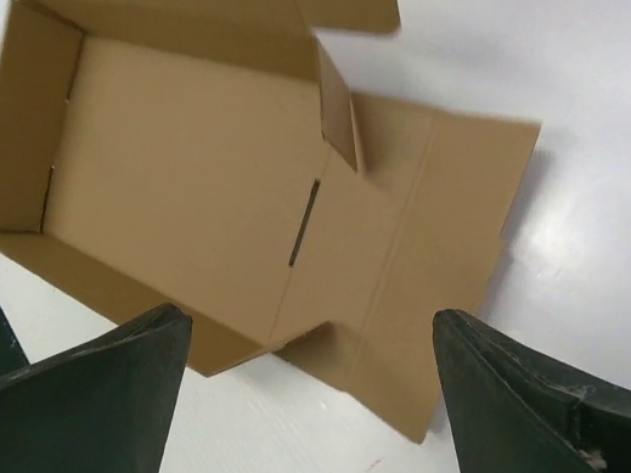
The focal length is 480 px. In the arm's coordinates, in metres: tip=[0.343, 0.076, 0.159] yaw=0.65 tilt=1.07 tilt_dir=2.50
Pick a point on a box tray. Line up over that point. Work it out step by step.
Box tray: pixel (175, 175)
Spot straight below the gripper: (420, 319)
Error right in the image ≈ -0.192 m
Error up in the image ≈ 0.112 m
Image right, in the arm's axes = (cos(yaw), sin(yaw)) = (cos(0.65), sin(0.65)) = (0.796, 0.605)
Image up, in the arm's axes = (-sin(yaw), cos(yaw)) = (-0.605, 0.796)
Move = error right × image right + error up × image up = -0.192 × (0.796, 0.605) + 0.112 × (-0.605, 0.796) = (-0.221, -0.027) m
New position = tip + move = (0.343, 0.076) + (-0.221, -0.027) = (0.122, 0.049) m
Distance to move = √((-0.221)² + (-0.027)²) = 0.223 m
Lined up already (within 0.02 m)? 0.223 ≥ 0.02, so no
